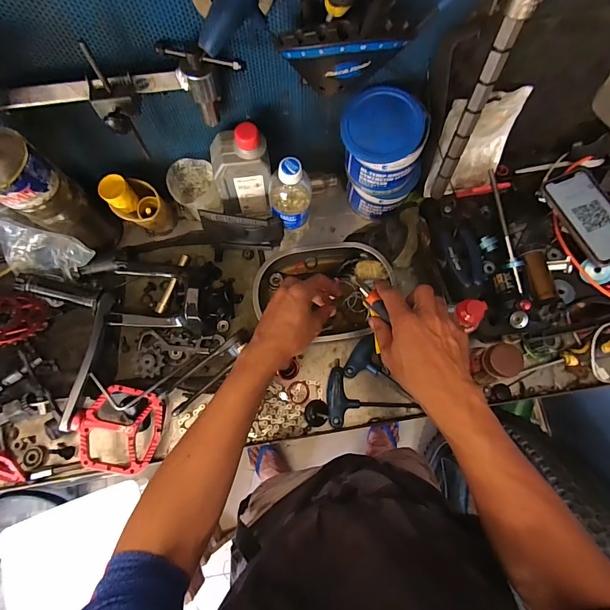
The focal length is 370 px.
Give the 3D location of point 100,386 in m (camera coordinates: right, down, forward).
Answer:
(-0.286, 0.114, 0.517)

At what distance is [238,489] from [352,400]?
939 mm

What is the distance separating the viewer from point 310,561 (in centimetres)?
34.0

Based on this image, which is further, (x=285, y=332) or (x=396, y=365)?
(x=285, y=332)

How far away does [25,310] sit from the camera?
574mm

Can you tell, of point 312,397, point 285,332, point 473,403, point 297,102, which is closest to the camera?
point 473,403

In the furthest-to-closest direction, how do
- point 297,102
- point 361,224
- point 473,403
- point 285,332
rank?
1. point 361,224
2. point 297,102
3. point 285,332
4. point 473,403

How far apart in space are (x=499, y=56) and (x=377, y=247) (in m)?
0.286

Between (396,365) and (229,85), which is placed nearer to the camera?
(396,365)

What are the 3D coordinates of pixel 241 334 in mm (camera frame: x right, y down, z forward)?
(-93, 44, 544)

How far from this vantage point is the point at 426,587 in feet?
0.900

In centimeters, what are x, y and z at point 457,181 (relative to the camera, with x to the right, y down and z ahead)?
(23.7, -19.2, 57.5)

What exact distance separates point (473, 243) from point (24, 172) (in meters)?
0.584

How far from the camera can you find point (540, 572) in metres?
0.333

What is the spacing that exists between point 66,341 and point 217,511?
0.390 m

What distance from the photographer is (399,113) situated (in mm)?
463

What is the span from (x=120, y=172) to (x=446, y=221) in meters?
0.496

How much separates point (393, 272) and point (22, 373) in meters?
0.583

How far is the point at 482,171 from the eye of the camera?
0.567 metres

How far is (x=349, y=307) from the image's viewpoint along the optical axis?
59.3cm

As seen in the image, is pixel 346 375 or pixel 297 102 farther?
pixel 346 375

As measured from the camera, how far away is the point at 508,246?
52.5 centimetres

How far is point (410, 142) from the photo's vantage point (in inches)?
18.16
